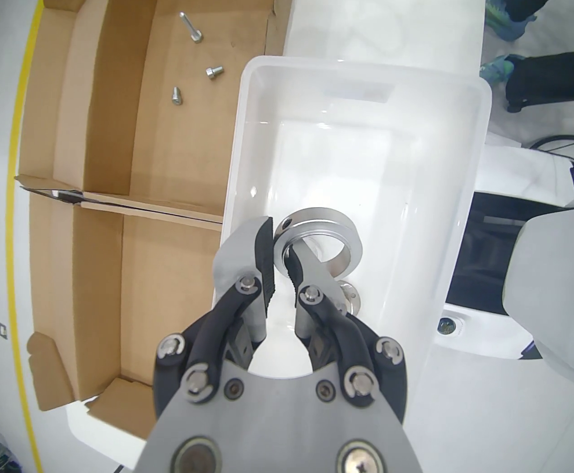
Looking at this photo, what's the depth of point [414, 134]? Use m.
0.25 m
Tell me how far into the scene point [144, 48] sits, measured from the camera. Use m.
0.28 m
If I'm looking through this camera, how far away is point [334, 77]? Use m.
0.18 m
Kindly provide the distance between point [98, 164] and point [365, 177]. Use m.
0.34 m
